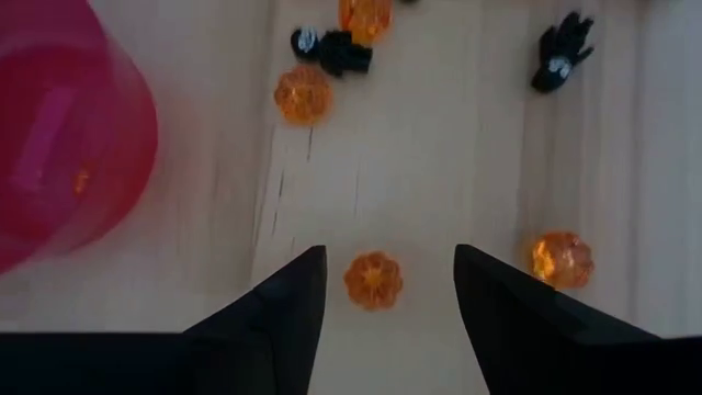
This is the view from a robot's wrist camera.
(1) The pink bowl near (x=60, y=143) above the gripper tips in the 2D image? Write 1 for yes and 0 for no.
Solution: 1
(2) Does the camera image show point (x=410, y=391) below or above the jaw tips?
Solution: below
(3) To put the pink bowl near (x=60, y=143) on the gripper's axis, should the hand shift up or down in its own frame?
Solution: up
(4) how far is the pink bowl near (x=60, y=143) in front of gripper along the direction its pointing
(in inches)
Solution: 2.2 inches
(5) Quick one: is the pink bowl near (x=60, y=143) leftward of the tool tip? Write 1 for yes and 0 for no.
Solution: 1
